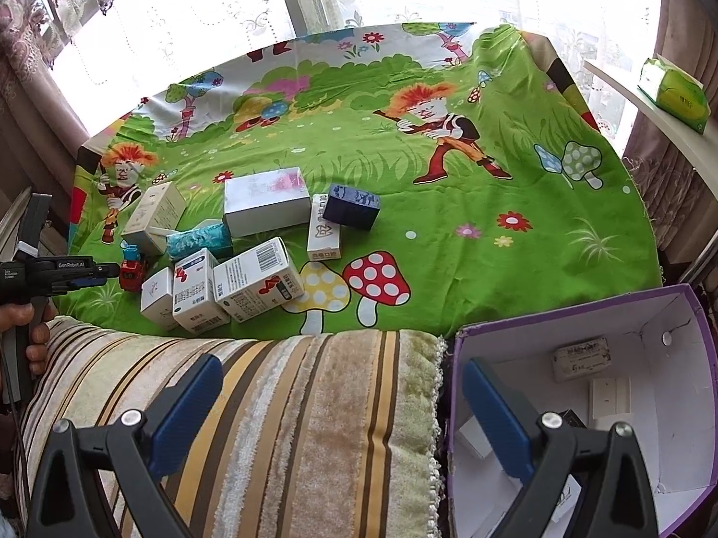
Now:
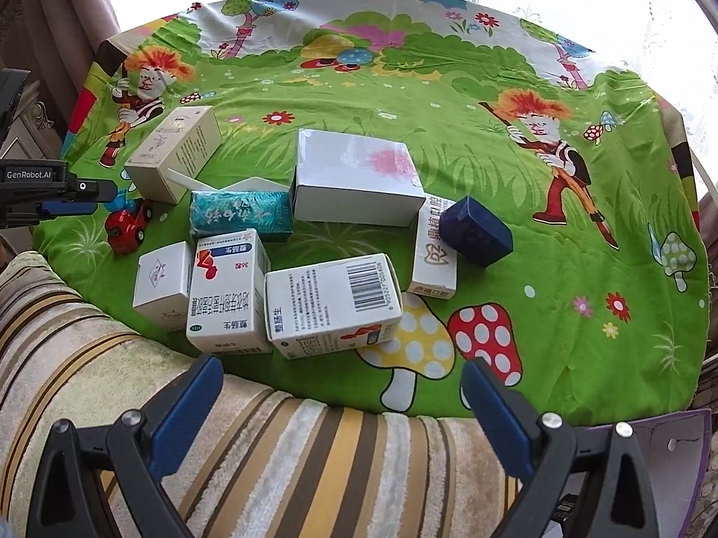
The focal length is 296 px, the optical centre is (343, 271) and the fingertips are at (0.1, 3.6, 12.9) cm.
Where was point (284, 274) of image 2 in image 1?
[222, 265]
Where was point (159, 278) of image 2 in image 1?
[154, 291]
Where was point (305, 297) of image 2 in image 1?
[234, 273]
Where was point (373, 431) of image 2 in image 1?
[270, 349]
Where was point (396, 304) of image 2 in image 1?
[284, 261]
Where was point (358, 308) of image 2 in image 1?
[263, 270]
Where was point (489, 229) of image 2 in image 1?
[356, 201]
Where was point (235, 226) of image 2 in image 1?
[195, 249]
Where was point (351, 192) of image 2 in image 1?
[258, 209]
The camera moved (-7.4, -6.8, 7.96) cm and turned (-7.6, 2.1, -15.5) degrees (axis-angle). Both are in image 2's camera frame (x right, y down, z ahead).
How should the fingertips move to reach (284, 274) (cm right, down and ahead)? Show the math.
Same point in image 1: (222, 265)
Lens distortion: small
Without the rotation = (222, 265) rotated by (7.6, -2.1, 15.5) degrees = (218, 190)
Parallax in y = 190 - 274 = -84 px
Pixels from centre = 190 - 271 = -81 px
Depth = (focal length * move down - pixels from centre * move ahead) / parallax = (296 * (-6.8) - (-81) * 7.96) / (-84) = (-2012.8 - (-644.76)) / (-84) = -1368.04 / (-84) = 16.3 cm
Right of the camera = (x - centre x) * depth / focal length = (284 - 343) * 16.3 / 296 = -3.2 cm
Down from the camera = (y - centre y) * depth / focal length = (274 - 271) * 16.3 / 296 = 0.2 cm
From the fingertips = (right, down, depth) - fingertips = (-3.2, 0.2, 16.3) - (0.1, 3.6, 12.9) = (-3.3, -3.4, 3.4) cm
Between the fingers? no
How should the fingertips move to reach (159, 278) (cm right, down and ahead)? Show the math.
Same point in image 1: (154, 291)
Lens distortion: too large to triangulate
Estimated depth ~ 15.5 cm
Right of the camera ~ -11.2 cm
Down from the camera ~ 0.5 cm
From the fingertips = (right, down, depth) - fingertips = (-11.2, 0.5, 15.5) - (0.1, 3.6, 12.9) = (-11.3, -3.1, 2.6) cm
Between the fingers? no
